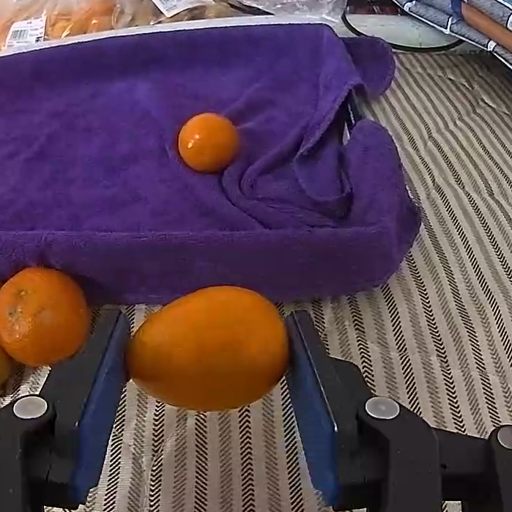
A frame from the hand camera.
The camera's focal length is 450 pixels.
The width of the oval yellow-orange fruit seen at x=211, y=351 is 4 cm.
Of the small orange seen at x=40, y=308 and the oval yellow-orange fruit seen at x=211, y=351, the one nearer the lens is the oval yellow-orange fruit.
